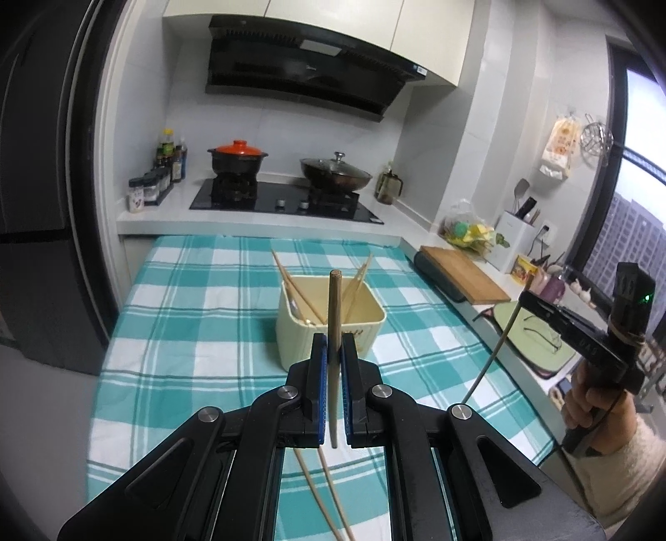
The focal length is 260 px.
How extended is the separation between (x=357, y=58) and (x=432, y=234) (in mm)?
846

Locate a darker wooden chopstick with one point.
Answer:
(334, 316)

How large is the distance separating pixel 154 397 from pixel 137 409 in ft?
0.124

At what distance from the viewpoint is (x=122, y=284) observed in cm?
66.1

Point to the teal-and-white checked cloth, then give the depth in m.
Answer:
[200, 291], 0.525 m

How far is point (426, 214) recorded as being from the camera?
3.724 feet

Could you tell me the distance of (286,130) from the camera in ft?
3.650

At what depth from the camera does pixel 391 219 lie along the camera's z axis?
1.109 m

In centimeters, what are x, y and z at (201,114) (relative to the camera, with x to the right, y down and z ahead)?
(-61.0, -76.2, 92.6)

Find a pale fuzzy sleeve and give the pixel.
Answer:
(624, 466)

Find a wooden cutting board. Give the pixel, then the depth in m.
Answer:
[461, 275], 0.739 m

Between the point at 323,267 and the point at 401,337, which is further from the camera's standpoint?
the point at 323,267

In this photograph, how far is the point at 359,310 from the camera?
0.477 meters

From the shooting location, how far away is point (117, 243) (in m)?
0.601

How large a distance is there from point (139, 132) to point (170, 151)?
0.835 feet

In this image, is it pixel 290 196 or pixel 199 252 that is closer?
pixel 199 252

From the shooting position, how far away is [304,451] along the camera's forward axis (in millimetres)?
302

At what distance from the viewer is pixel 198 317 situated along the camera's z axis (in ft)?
1.524

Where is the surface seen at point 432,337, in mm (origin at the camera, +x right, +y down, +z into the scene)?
(245, 150, 577)

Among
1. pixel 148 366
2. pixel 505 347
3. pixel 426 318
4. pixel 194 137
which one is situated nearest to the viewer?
pixel 148 366

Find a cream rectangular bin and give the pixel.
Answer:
(366, 321)

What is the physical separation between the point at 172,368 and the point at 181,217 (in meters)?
0.514
